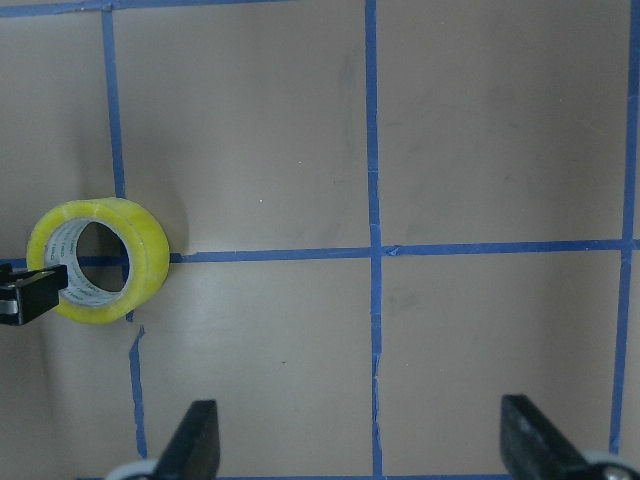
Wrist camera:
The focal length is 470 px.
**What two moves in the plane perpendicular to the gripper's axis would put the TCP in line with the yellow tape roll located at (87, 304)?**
227 mm left, then 30 mm down

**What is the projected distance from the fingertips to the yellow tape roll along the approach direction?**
261 mm

